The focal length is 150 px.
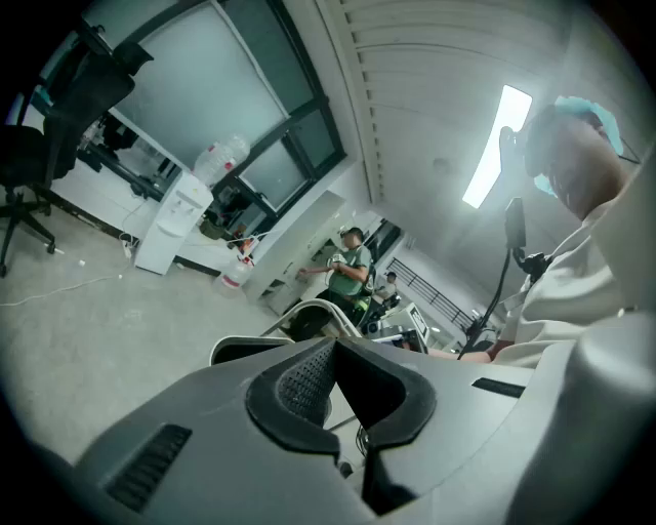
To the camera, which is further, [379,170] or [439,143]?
[379,170]

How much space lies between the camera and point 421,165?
5.683ft

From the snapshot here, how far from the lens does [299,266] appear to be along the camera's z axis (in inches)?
81.04

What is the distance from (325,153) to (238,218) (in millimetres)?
1687

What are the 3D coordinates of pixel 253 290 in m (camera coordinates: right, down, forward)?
(-1.037, 0.391, 1.904)

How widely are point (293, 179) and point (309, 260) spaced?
1192 millimetres

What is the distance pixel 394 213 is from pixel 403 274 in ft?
13.931

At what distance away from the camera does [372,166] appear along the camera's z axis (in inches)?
92.38

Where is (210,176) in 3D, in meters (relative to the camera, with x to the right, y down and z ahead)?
(-0.910, -0.634, 0.900)

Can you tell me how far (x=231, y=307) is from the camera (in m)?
1.520

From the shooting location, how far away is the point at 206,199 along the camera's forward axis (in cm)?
94.5

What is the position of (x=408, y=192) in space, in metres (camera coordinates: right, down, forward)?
(1.303, -1.179, 2.355)

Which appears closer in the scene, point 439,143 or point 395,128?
point 439,143

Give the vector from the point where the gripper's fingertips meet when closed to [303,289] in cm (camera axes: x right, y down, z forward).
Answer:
(-42.9, 37.4, 216.6)

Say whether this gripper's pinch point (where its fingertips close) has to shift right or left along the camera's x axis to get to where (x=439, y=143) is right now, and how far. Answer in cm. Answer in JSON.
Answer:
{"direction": "right", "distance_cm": 119.8}

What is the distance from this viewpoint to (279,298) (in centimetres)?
209.8

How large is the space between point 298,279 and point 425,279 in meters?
5.846

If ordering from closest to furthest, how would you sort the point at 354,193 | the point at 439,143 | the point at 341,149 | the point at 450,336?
1. the point at 439,143
2. the point at 341,149
3. the point at 354,193
4. the point at 450,336

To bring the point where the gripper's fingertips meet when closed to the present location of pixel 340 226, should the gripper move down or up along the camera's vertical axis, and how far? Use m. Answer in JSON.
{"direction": "up", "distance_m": 0.554}

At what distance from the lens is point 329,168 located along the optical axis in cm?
224.1

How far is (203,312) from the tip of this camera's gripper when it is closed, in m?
1.625

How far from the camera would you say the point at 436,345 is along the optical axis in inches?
198.06

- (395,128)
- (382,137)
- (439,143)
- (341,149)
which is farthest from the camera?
(341,149)

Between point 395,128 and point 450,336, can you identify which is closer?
point 395,128

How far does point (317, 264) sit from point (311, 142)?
5.947 feet

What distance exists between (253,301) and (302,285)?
2.429 feet

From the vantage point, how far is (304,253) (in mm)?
1983
